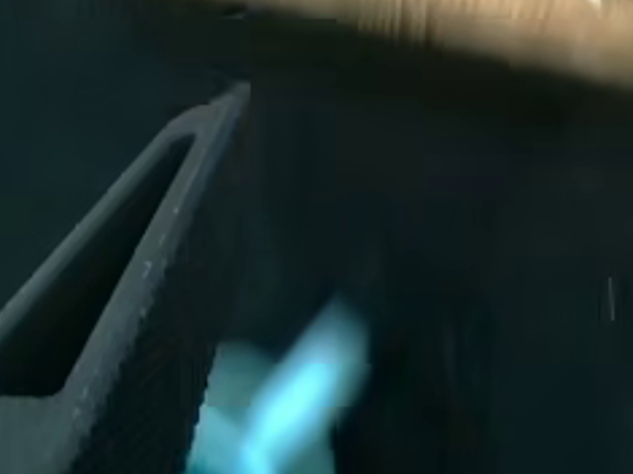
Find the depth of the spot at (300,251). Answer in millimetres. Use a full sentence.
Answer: The camera sees the spot at (300,251) at a depth of 280 mm.
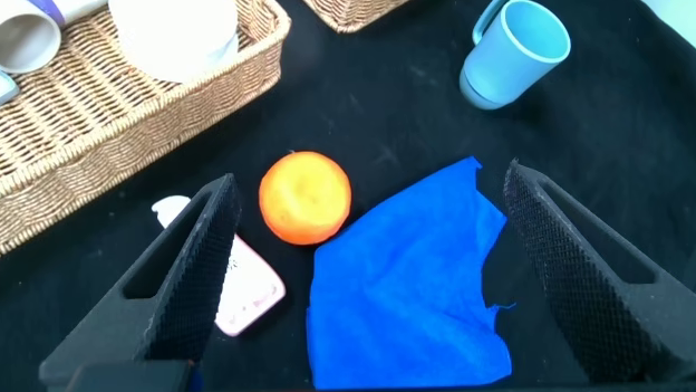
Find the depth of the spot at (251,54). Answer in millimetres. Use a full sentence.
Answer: The camera sees the spot at (251,54) at a depth of 288 mm.
